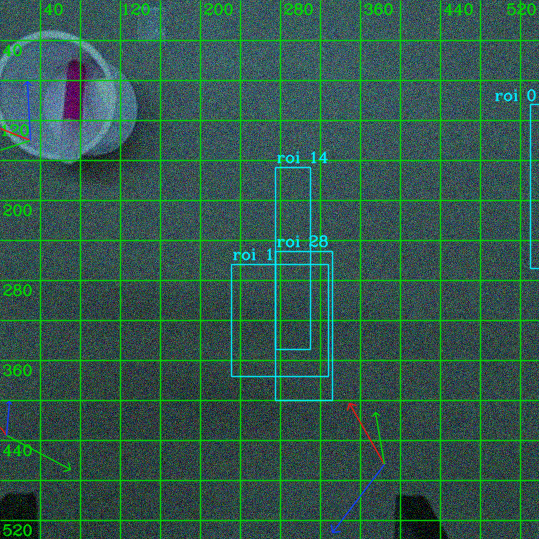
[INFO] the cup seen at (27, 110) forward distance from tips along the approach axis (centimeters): 35.4
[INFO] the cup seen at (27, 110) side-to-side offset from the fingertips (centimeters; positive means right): -18.1
